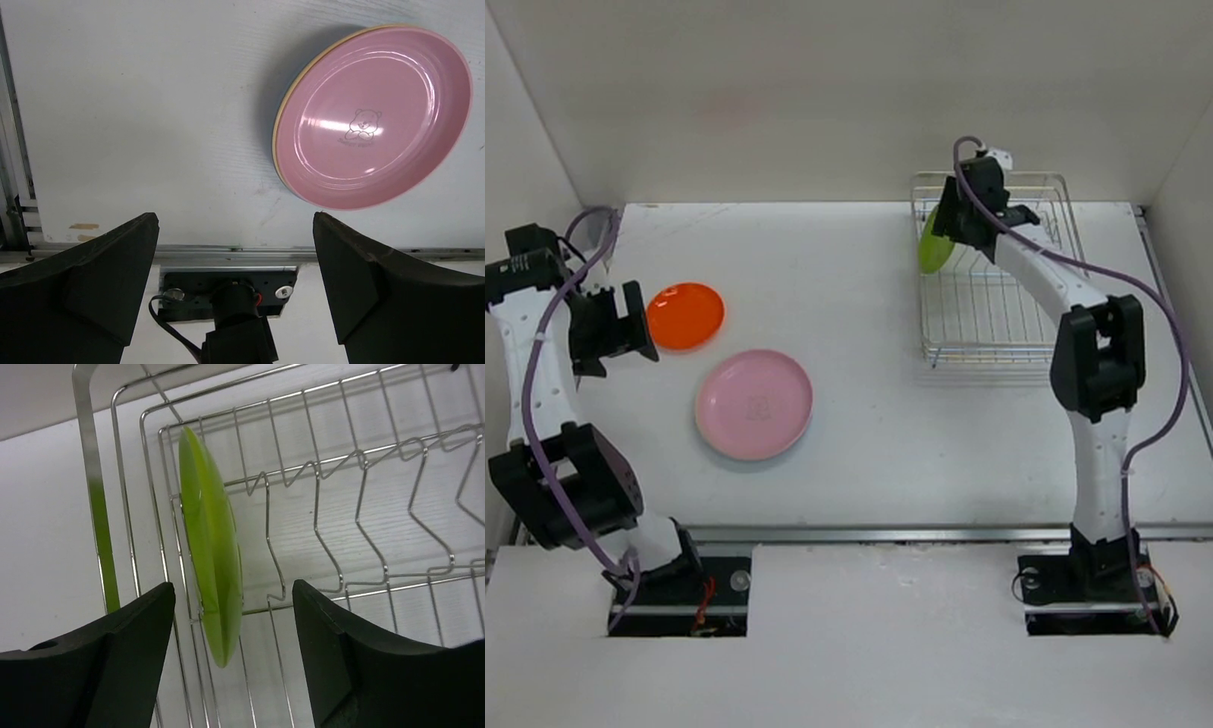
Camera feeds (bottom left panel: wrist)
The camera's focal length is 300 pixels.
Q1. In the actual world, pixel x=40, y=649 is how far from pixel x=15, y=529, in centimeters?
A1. 32.6 cm

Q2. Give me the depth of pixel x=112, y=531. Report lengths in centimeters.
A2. 30.3 cm

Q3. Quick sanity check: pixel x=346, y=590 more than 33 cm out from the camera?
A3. no

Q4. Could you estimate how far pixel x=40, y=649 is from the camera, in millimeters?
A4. 70 mm

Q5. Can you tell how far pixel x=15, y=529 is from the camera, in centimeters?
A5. 32.3 cm

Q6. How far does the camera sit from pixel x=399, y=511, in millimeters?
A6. 257 mm

